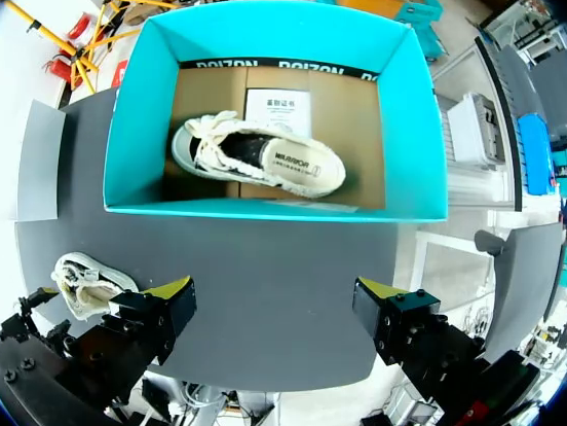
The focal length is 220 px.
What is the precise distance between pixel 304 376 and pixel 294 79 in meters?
0.586

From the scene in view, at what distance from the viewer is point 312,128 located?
34.3cm

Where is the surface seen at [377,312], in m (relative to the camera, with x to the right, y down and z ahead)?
(0.044, 0.046, 0.086)

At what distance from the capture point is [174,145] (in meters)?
0.282

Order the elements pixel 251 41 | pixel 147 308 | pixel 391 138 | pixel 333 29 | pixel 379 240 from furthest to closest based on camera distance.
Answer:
pixel 379 240
pixel 391 138
pixel 251 41
pixel 333 29
pixel 147 308

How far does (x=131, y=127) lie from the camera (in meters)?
0.219

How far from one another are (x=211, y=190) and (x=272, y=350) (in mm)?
317

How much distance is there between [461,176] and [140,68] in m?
0.836

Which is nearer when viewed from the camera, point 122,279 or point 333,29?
point 333,29

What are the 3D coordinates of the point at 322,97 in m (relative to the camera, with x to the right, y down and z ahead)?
(0.069, -0.202, 0.340)

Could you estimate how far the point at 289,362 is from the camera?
362 millimetres

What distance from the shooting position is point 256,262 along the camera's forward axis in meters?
0.349

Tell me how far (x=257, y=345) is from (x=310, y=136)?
39.0 centimetres

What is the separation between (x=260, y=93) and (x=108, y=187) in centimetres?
28.4

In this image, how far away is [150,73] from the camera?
230 millimetres

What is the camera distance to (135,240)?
0.339 meters

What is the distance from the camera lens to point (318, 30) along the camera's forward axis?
237 millimetres

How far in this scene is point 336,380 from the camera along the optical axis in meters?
0.371

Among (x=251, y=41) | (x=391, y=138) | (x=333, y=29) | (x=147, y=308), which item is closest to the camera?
(x=147, y=308)

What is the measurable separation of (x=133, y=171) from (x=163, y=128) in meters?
0.115

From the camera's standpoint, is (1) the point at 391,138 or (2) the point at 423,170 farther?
(1) the point at 391,138

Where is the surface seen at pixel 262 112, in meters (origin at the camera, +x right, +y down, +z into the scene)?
(-0.035, -0.170, 0.340)

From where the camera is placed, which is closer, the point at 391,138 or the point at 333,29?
the point at 333,29
